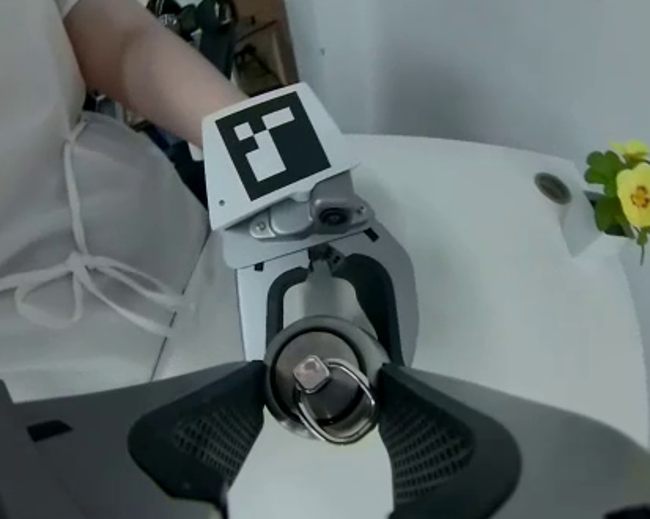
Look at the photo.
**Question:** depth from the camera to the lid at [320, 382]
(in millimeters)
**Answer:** 87mm, roughly.

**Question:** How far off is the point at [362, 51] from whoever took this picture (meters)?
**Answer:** Around 0.797m.

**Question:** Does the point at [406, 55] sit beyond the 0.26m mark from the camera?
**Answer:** Yes.

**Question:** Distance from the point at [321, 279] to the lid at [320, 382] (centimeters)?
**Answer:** I'd say 19.4cm.

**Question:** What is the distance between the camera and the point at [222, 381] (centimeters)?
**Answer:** Roughly 7.0cm.

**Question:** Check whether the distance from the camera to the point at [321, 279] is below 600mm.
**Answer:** Yes.

